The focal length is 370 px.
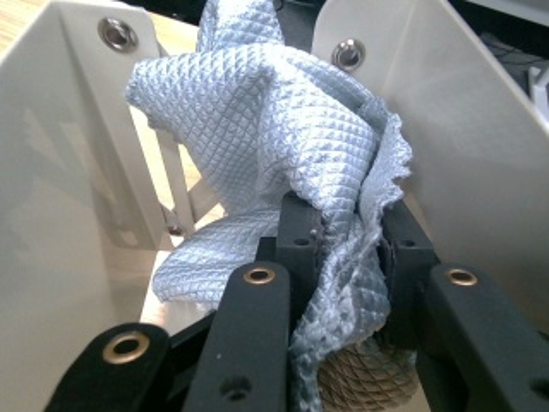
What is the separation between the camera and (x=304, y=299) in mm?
81

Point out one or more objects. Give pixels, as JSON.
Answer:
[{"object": "crumpled grey cloth", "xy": [273, 129]}]

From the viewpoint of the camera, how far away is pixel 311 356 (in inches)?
2.74

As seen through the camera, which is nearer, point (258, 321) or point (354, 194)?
point (258, 321)

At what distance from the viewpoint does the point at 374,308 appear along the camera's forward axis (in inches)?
3.02

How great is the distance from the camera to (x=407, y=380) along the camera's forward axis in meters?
0.085

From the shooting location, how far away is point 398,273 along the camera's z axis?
7.8cm

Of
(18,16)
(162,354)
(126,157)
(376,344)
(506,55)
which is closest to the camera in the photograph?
(162,354)

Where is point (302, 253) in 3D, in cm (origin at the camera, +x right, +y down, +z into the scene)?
(0.6, 1.0, 7.9)

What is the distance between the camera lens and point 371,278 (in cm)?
8.0

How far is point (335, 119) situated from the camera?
0.096 meters

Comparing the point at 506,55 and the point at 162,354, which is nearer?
the point at 162,354

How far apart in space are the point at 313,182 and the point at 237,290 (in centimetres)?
3.7

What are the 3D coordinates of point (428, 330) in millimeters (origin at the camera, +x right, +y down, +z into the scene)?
(31, 25, 72)

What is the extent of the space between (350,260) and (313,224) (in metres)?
0.012

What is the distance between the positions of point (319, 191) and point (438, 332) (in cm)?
4.3

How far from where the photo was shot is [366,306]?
7.6cm

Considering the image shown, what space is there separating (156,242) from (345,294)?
0.177 metres
